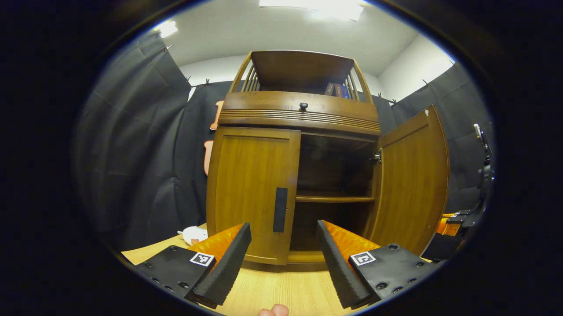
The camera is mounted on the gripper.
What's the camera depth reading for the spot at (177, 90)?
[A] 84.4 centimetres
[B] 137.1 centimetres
[A]
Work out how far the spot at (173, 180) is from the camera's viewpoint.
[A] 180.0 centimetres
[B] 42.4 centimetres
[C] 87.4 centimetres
[C]
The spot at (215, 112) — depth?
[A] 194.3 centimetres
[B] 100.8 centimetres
[B]
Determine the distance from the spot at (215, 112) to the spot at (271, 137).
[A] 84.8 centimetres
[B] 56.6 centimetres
[A]
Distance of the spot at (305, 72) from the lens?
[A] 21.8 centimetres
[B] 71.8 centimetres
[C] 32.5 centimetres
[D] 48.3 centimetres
[B]
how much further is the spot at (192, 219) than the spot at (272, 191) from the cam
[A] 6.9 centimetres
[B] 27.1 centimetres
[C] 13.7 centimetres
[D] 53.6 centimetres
[D]
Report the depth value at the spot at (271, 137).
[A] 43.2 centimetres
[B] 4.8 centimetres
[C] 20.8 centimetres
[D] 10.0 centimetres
[A]
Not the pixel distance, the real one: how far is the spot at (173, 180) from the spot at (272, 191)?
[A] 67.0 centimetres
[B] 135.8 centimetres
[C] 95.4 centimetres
[C]
